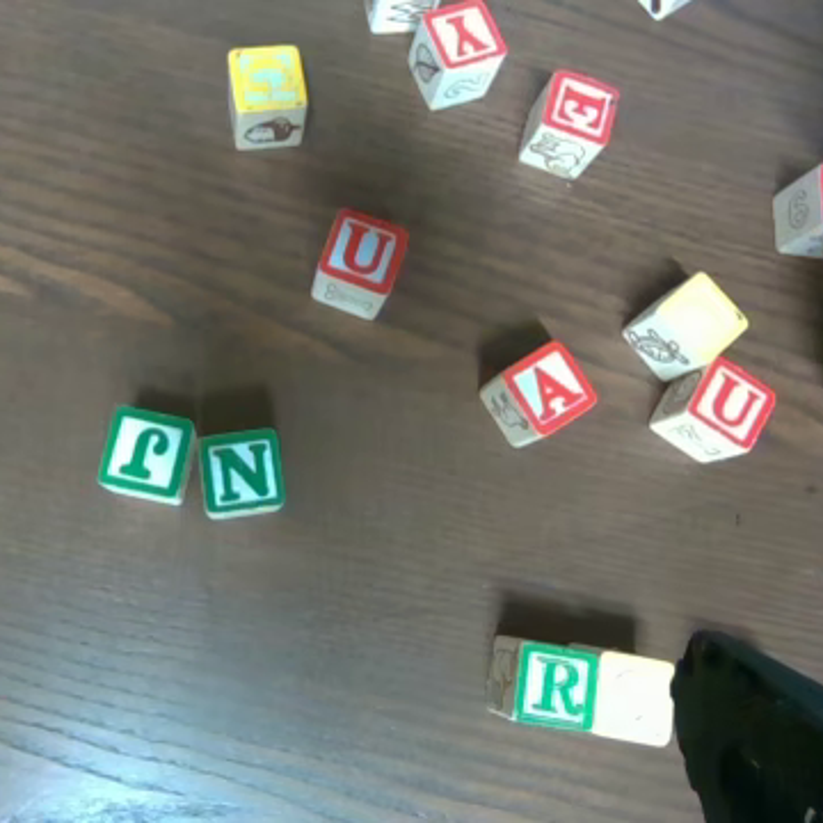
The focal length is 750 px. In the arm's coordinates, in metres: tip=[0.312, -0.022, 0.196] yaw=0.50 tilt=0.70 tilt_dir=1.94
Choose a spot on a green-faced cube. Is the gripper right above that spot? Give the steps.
Green-faced cube: at (149, 437)
Going straight down, the gripper lands at: (243, 616)
Gap right in the picture: about -0.037 m
Gap up in the picture: about 0.064 m
Picture right, in the arm's axes = (cos(yaw), sin(yaw)) = (cos(0.50), sin(0.50)) = (0.878, 0.479)
Picture up, in the arm's axes = (-sin(yaw), cos(yaw)) = (-0.479, 0.878)
Move = gap right * picture right + gap up * picture up = -0.037 * (0.878, 0.479) + 0.064 * (-0.479, 0.878) = (-0.063, 0.038) m
New position = tip + move = (0.312, -0.022) + (-0.063, 0.038) = (0.249, 0.016) m
Length of the move = sqrt((-0.063)^2 + 0.038^2) = 0.074 m
Lined up (within 0.02 m)? 0.074 >= 0.02, so no
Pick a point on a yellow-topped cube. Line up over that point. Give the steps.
Yellow-topped cube: at (693, 323)
Going straight down, the gripper lands at: (243, 616)
Gap right in the picture: about 0.180 m
Gap up in the picture: about 0.118 m
Picture right, in the arm's axes = (cos(yaw), sin(yaw)) = (cos(0.50), sin(0.50)) = (0.878, 0.479)
Picture up, in the arm's axes = (-sin(yaw), cos(yaw)) = (-0.479, 0.878)
Move = gap right * picture right + gap up * picture up = 0.180 * (0.878, 0.479) + 0.118 * (-0.479, 0.878) = (0.102, 0.190) m
New position = tip + move = (0.312, -0.022) + (0.102, 0.190) = (0.414, 0.168) m
Length of the move = sqrt(0.102^2 + 0.190^2) = 0.216 m
Already lined up (within 0.02 m)? 0.216 >= 0.02, so no
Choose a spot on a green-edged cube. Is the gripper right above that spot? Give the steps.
Green-edged cube: at (540, 675)
Going straight down, the gripper lands at: (243, 616)
Gap right in the picture: about 0.108 m
Gap up in the picture: about -0.019 m
Picture right, in the arm's axes = (cos(yaw), sin(yaw)) = (cos(0.50), sin(0.50)) = (0.878, 0.479)
Picture up, in the arm's axes = (-sin(yaw), cos(yaw)) = (-0.479, 0.878)
Move = gap right * picture right + gap up * picture up = 0.108 * (0.878, 0.479) + (-0.019) * (-0.479, 0.878) = (0.104, 0.035) m
New position = tip + move = (0.312, -0.022) + (0.104, 0.035) = (0.416, 0.013) m
Length of the move = sqrt(0.104^2 + 0.035^2) = 0.110 m
Lined up (within 0.02 m)? 0.110 >= 0.02, so no
